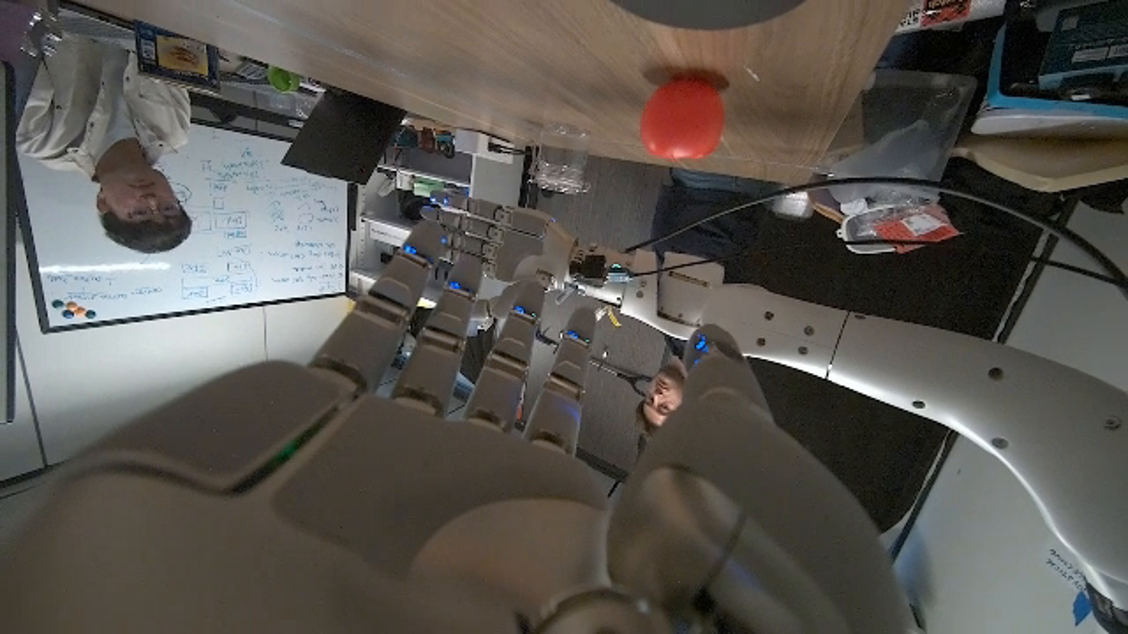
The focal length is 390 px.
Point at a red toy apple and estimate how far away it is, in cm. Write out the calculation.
Location: (681, 115)
Edges: (640, 119), (725, 119)
Size in pixels = 725 - 640 = 85 px
True size ≈ 6.1 cm
Distance from the camera = focal length · true size / size in pixels = 390 · 6.1 / 85 = 28.0 cm
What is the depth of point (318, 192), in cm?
209.6
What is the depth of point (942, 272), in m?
1.631
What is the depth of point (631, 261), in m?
0.411
